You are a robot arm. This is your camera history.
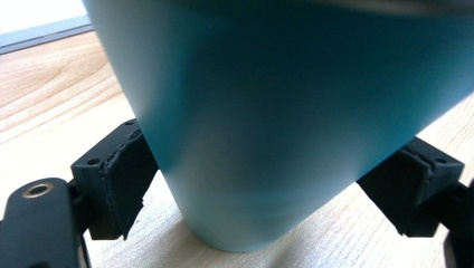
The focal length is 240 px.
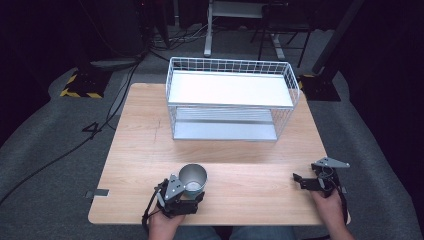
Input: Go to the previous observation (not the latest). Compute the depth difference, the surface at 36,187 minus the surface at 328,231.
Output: -5 centimeters
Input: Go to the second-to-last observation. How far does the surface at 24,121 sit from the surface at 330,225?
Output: 18 centimeters
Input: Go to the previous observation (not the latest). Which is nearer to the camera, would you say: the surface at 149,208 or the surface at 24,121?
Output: the surface at 149,208
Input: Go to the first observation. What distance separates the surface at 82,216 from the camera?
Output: 6 centimeters
